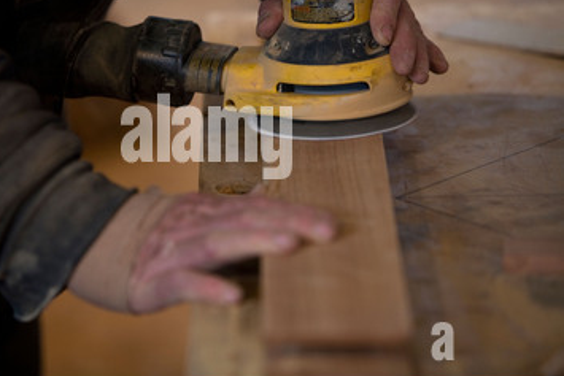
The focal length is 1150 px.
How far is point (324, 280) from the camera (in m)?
0.734
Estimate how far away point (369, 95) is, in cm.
90.4
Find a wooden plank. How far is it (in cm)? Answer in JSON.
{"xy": [345, 265], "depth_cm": 74.5}
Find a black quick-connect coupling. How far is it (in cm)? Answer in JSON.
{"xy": [146, 62], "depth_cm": 96.4}
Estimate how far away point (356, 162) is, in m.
0.870
